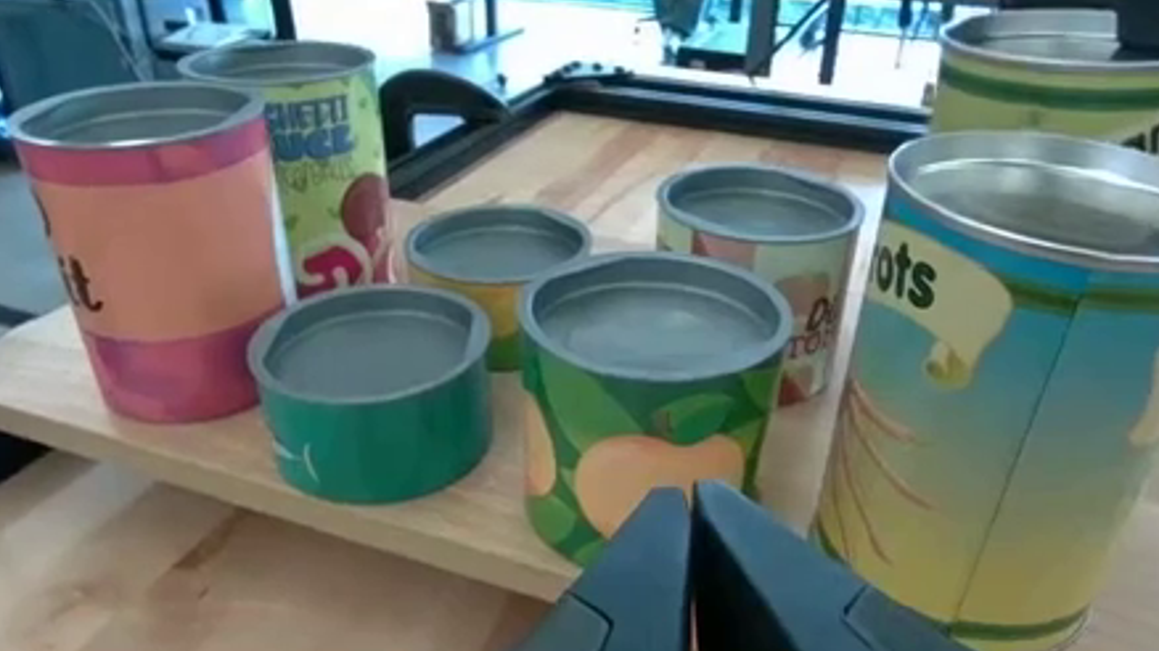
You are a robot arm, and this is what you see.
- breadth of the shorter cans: 2.3 inches
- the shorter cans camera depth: 9.0 inches
